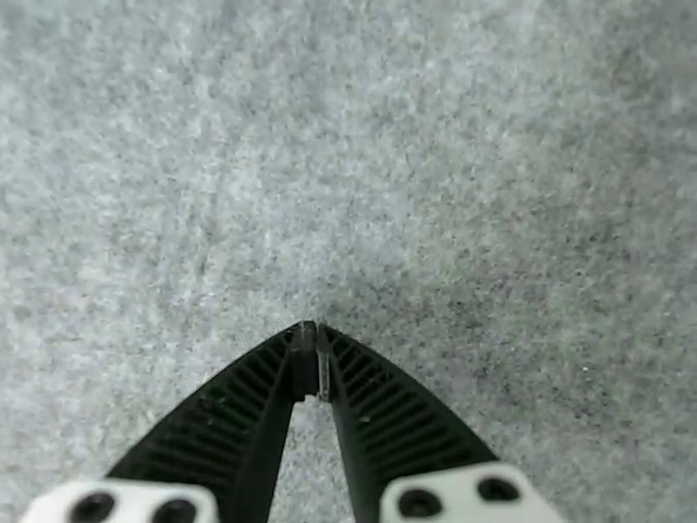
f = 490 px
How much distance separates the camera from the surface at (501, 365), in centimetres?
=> 13.1 centimetres
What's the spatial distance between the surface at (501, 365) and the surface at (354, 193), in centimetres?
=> 6.0 centimetres
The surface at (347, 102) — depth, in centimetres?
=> 12.1 centimetres
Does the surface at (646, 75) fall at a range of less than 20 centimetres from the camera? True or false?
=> True
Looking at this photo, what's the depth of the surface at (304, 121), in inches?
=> 4.8 inches
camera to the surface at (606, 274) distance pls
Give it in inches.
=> 5.0 inches
